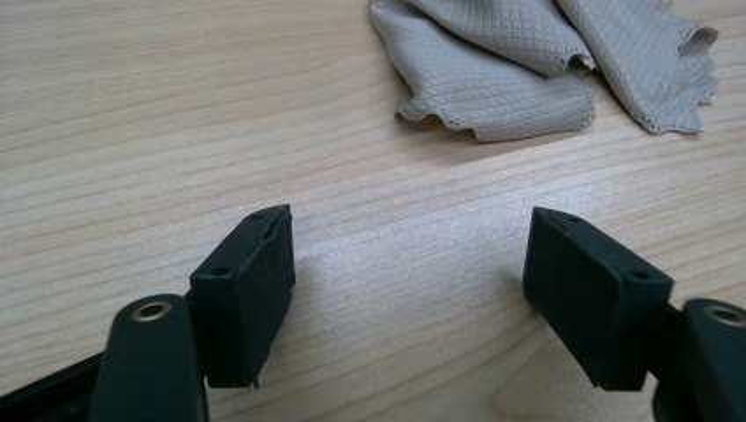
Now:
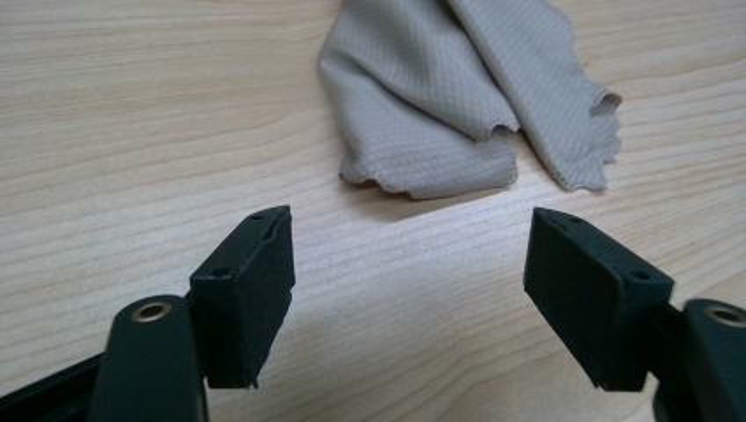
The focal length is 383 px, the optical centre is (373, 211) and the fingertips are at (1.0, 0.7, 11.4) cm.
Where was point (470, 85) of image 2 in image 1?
[541, 15]
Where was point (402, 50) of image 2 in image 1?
out of view
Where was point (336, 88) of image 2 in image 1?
[390, 28]
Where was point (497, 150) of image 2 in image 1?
[570, 88]
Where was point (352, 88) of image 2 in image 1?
[407, 27]
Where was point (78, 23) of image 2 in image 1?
out of view
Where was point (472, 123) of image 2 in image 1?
[545, 55]
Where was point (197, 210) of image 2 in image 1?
[244, 152]
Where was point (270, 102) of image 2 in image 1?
[319, 48]
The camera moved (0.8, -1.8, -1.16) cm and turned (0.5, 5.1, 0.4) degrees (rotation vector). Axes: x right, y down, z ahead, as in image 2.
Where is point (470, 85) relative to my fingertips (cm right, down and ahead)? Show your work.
Same point in image 1: (541, 15)
Lens distortion: small
Without the rotation = (541, 15) rotated by (-0.5, -5.1, -0.4) degrees = (500, 25)
Parallax in y = 25 - 85 = -60 px
Pixels from centre = 25 - 211 = -186 px
Depth = (focal length · move down - pixels from centre · move ahead) / parallax = (383 · (-1.8) - (-186) · (-1.16)) / (-60) = (-689.4 - 215.76) / (-60) = -905.16 / (-60) = 15.1 cm
Right of the camera = (x - centre x) · depth / focal length = (470 - 373) · 15.1 / 383 = 3.8 cm
Down from the camera = (y - centre y) · depth / focal length = (85 - 211) · 15.1 / 383 = -5.0 cm
Offset = (right, down, depth) - fingertips = (3.8, -5.0, 15.1) - (1.0, 0.7, 11.4) = (2.8, -5.7, 3.7) cm
If I closed now, would that point be between the fingertips? no
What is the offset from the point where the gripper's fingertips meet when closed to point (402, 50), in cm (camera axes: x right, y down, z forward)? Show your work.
Same point in image 1: out of view, so can't triangulate
Depth ≈ 16.7 cm
Right of the camera = (x - centre x) · depth / focal length = (402 - 373) · 16.7 / 383 = 1.3 cm
Down from the camera = (y - centre y) · depth / focal length = (50 - 211) · 16.7 / 383 = -7.0 cm
Offset = (right, down, depth) - fingertips = (1.3, -7.0, 16.7) - (1.0, 0.7, 11.4) = (0.3, -7.7, 5.3) cm
If I closed now, would that point be between the fingertips? no
